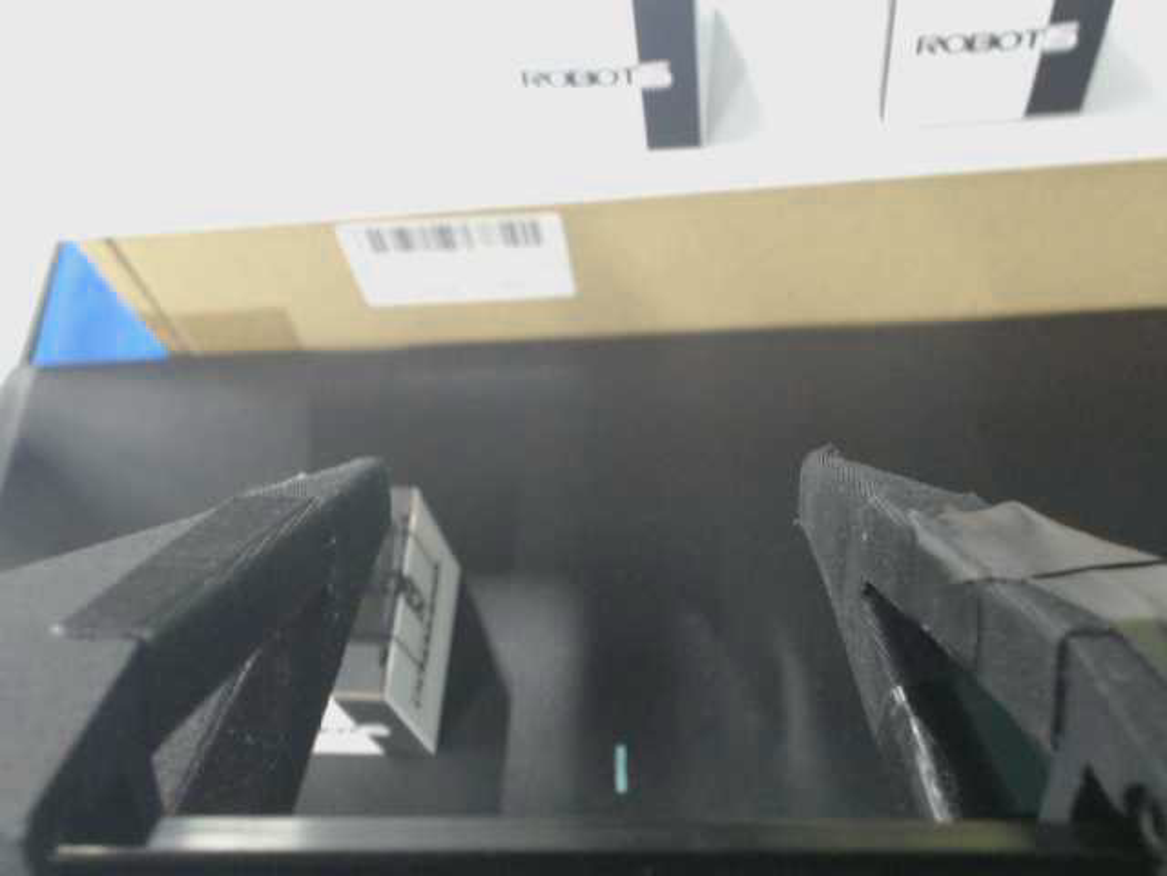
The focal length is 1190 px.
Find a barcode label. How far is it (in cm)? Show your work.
Position in the image: (484, 256)
Endpoints: (351, 266), (567, 254)
Span in pixels = √((567 - 351)² + (266 - 254)²) = 216 px
Actual span ≈ 6.9 cm
Depth = focal length · actual span / span in pixels = 1190 · 6.9 / 216 = 38.0 cm
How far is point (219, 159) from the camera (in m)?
0.32
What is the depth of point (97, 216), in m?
0.33
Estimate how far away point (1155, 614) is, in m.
0.10
